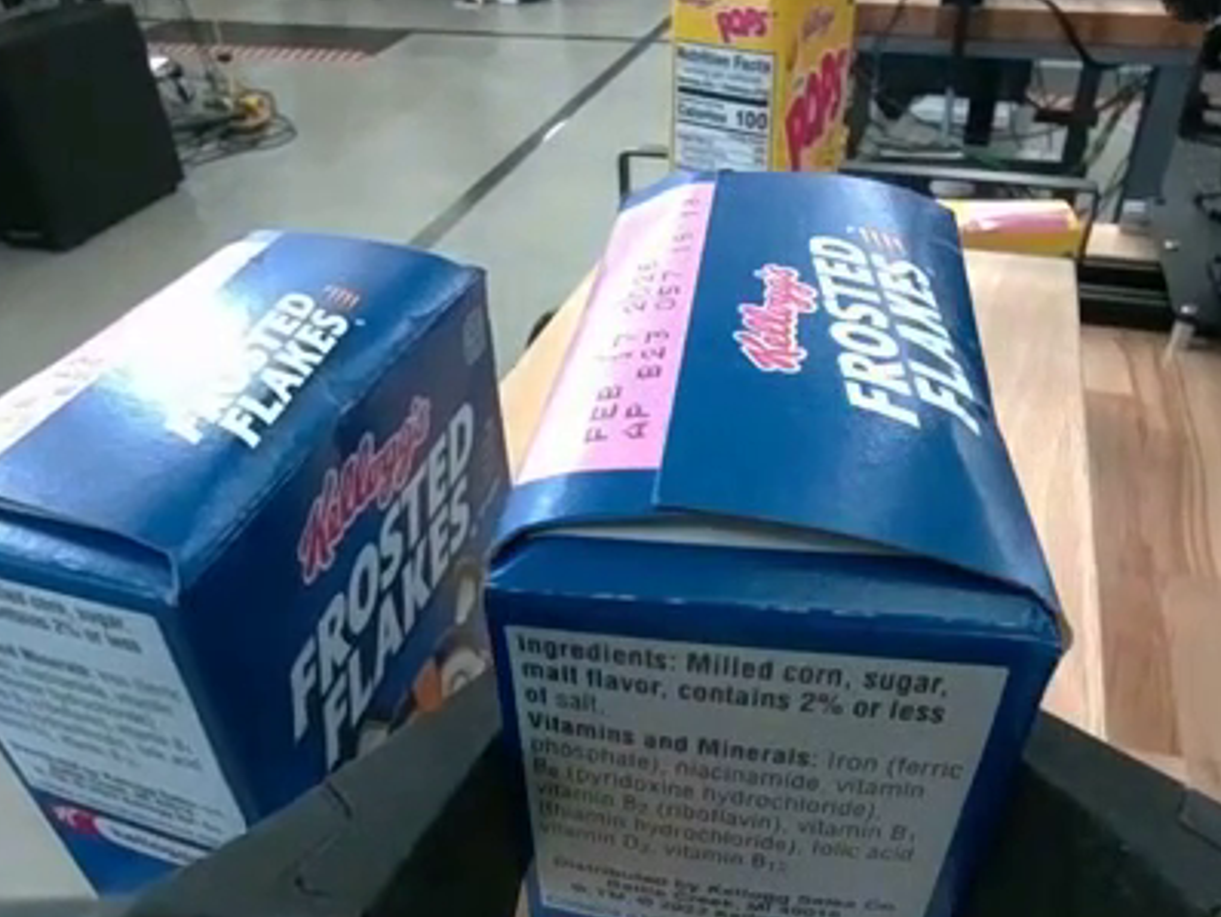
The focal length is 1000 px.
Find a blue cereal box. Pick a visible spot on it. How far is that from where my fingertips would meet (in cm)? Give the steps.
Where the fingertips would meet: at (737, 709), depth ≈ 11.0 cm
Blue cereal box: at (777, 614), depth ≈ 7.0 cm
Ahead = object depth − fingertip depth = 7.0 − 11.0 = -4.0 cm
Right of the fingertips ≈ -0.1 cm
Down from the fingertips ≈ -1.4 cm
Distance = √(ahead² + right² + down²) = √((-4.0)² + (-0.1)² + (-1.4)²) = 4.2 cm
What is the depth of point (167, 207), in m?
3.246
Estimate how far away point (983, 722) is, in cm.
7.4
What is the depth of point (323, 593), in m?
0.119
